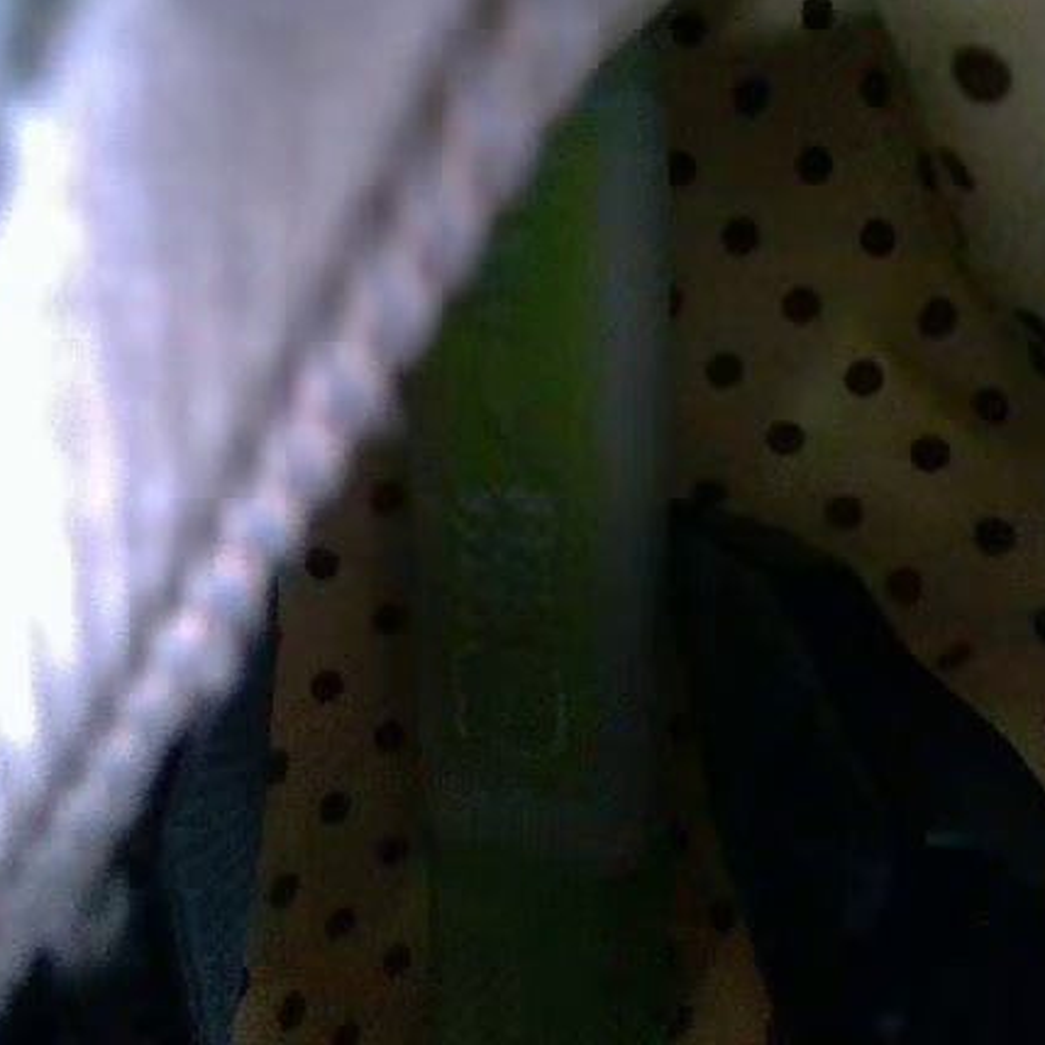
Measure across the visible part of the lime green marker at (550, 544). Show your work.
Physical span ~ 2.0 cm
Endpoints: (421, 544), (658, 544)
Span in the image = 658 - 421 = 237 px
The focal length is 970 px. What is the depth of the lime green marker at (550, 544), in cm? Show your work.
Depth = focal length * physical span / span in the image = 970 * 2.0 / 237 = 8.2 cm
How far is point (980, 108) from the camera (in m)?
0.066
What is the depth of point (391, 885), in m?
0.101
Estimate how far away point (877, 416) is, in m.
0.091
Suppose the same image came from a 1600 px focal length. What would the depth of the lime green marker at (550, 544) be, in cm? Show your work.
Depth = focal length * physical span / span in the image = 1600 * 2.0 / 237 = 13.5 cm
